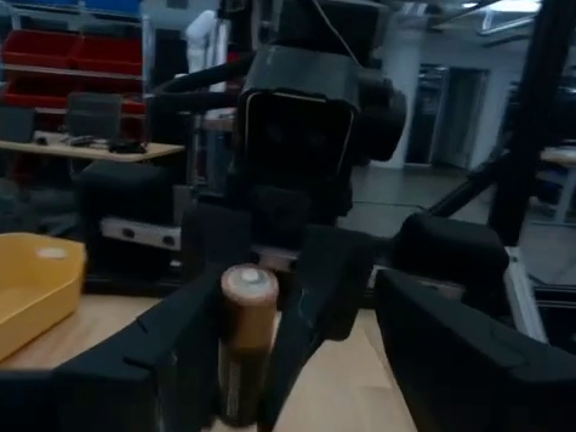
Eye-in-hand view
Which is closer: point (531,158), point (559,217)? Point (531,158).
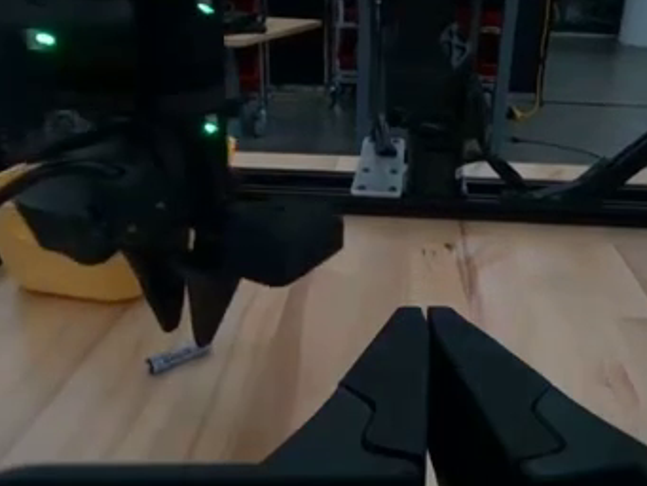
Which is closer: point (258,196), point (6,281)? Point (6,281).
